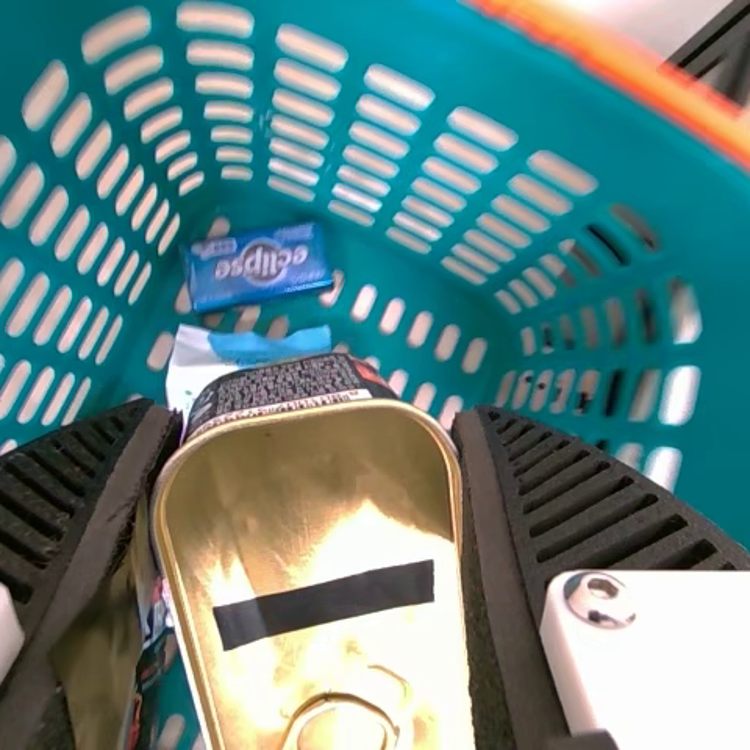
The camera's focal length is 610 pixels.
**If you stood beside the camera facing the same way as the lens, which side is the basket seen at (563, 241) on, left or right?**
right

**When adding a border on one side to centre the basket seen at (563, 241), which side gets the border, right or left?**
right

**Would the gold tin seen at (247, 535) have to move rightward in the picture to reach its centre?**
yes

